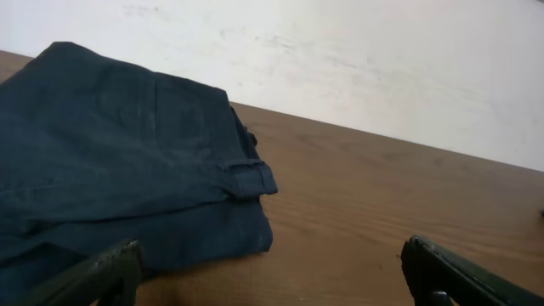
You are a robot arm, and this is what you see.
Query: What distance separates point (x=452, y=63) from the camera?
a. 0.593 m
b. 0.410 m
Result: a. 0.593 m
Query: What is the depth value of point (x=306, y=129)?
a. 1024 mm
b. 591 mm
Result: b. 591 mm
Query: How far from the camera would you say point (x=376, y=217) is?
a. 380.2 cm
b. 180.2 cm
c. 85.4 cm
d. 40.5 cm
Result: d. 40.5 cm
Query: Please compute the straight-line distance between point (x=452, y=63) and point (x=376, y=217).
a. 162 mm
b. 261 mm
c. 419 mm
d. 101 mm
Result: c. 419 mm
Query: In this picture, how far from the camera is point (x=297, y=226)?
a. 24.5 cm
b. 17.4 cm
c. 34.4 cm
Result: c. 34.4 cm
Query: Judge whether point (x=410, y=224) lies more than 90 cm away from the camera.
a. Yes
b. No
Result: b. No
